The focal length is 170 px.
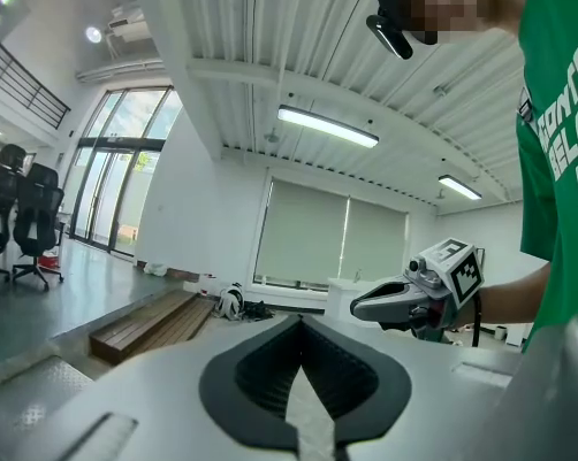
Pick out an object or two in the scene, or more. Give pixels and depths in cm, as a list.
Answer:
- bag (232,302): 235.3 cm

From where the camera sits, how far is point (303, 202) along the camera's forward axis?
11.539 ft

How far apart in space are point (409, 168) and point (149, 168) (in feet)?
17.499

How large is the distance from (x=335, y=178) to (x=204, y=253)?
2970 millimetres

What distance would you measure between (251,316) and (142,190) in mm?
3569

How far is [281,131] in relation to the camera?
2.442 metres

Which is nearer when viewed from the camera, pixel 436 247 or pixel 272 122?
pixel 436 247

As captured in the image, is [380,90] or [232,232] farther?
[232,232]

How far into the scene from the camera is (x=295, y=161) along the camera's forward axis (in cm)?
334.0

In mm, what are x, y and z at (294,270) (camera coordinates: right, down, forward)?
(98, 799, 3400)

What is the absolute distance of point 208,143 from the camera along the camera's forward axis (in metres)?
2.657

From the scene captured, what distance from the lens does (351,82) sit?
4.416 ft

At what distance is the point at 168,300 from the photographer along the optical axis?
2023 millimetres

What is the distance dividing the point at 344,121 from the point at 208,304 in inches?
129.23

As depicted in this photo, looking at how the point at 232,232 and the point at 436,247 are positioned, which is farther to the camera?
the point at 232,232

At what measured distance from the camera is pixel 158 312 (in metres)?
1.638

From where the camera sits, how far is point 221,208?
10.357 ft

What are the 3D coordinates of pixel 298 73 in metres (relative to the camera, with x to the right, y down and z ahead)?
(0.074, -1.564, 1.384)
